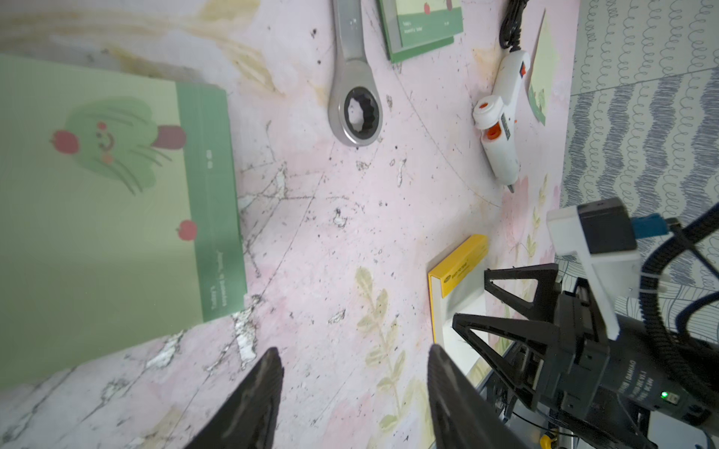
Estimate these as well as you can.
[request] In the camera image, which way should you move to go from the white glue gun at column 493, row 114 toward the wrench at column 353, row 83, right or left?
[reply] Left.
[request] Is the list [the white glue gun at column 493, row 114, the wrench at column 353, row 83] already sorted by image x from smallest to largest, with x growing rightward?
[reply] No.
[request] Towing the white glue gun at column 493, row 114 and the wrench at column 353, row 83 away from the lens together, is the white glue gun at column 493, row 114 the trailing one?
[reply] No.
